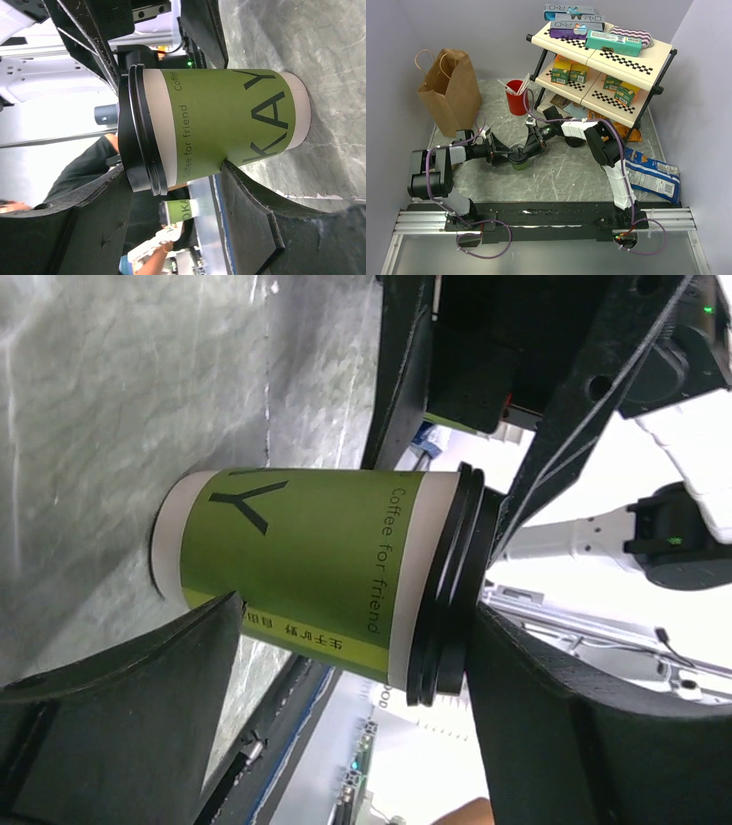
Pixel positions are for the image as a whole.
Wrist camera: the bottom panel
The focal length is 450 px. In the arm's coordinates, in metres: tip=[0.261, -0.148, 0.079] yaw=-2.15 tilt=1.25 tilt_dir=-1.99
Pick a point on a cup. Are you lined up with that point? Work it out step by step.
Cup: pixel (309, 568)
Spot straight below the gripper: (215, 570)
Offset right in the picture: about 0.002 m
Offset up in the picture: about 0.012 m
Picture right, in the arm's axes = (cos(yaw), sin(yaw)) = (cos(-2.15), sin(-2.15)) = (-0.547, -0.837)
Picture up, in the arm's axes = (-sin(yaw), cos(yaw)) = (0.837, -0.547)
Move = offset right * picture right + offset up * picture up = 0.002 * (-0.547, -0.837) + 0.012 * (0.837, -0.547) = (0.009, -0.008) m
Goal = tip + move = (0.261, -0.148) + (0.009, -0.008) = (0.270, -0.156) m
Length of the move = sqrt(0.009^2 + (-0.008)^2) = 0.012 m
Lined up (within 0.02 m)? 0.012 < 0.02, so yes
